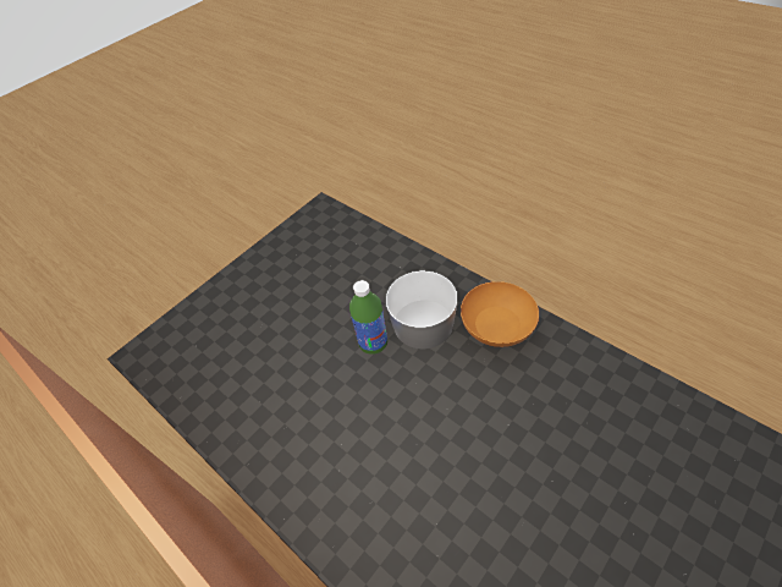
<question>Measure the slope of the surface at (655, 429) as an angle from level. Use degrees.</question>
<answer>0</answer>
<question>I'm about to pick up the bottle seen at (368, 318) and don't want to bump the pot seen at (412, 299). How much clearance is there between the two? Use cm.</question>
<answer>1.3</answer>
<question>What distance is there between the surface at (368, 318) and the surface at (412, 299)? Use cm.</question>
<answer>20.5</answer>
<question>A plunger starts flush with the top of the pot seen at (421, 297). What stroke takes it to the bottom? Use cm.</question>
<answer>9.6</answer>
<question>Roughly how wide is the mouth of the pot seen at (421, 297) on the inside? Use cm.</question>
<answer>15.2</answer>
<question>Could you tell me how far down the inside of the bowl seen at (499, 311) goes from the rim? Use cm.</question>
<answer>5.0</answer>
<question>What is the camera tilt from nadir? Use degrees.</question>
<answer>39</answer>
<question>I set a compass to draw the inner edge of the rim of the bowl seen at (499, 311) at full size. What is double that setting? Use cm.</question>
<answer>16.5</answer>
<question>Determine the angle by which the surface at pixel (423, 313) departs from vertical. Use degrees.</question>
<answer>90</answer>
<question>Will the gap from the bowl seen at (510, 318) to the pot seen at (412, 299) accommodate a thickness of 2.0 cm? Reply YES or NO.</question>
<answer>NO</answer>
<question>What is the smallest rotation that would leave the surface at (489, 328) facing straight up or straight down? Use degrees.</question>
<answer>0</answer>
